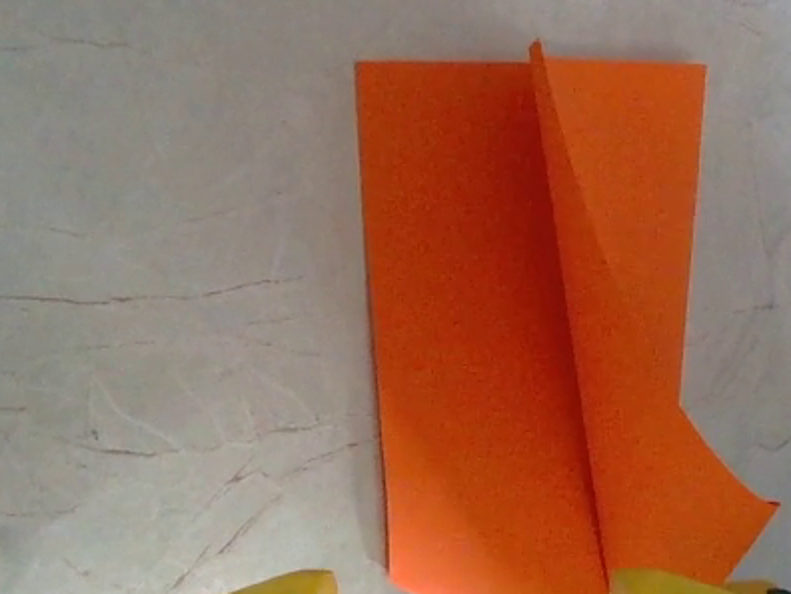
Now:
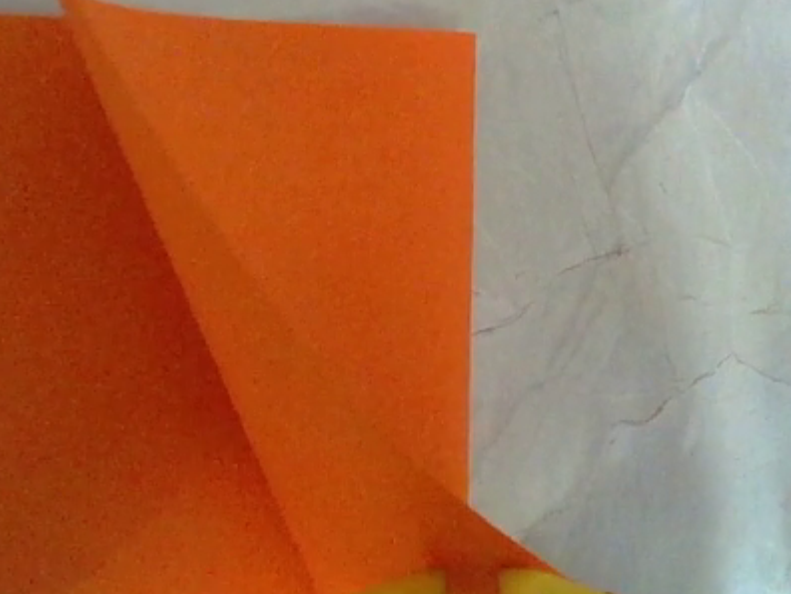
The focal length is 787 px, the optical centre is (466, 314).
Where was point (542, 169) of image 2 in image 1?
[728, 234]
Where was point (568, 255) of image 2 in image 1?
[737, 301]
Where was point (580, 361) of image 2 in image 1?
[735, 385]
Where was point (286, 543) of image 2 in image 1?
[551, 461]
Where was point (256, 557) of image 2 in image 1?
[534, 465]
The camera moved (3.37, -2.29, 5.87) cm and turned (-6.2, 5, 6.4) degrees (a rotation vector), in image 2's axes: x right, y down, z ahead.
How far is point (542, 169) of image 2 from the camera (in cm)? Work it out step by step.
In image 1: (728, 234)
Lens distortion: small
Corrected for the turn = (728, 234) rotated by (6.2, -5, -6.4) degrees = (643, 125)
Shift in x = 643 - 542 = 101 px
Pixels from centre = 643 - 466 = 177 px
Depth = (focal length * move right - pixels from centre * move ahead) / shift = (787 * 3.37 - 177 * 5.87) / 101 = (2652.19 - 1038.99) / 101 = 1613.2 / 101 = 16.0 cm
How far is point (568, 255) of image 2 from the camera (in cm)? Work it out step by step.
In image 1: (737, 301)
Lens distortion: small
Corrected for the turn = (737, 301) rotated by (6.2, -5, -6.4) degrees = (657, 191)
Shift in x = 657 - 568 = 89 px
Pixels from centre = 657 - 466 = 191 px
Depth = (focal length * move right - pixels from centre * move ahead) / shift = (787 * 3.37 - 191 * 5.87) / 89 = (2652.19 - 1121.17) / 89 = 1531.02 / 89 = 17.2 cm
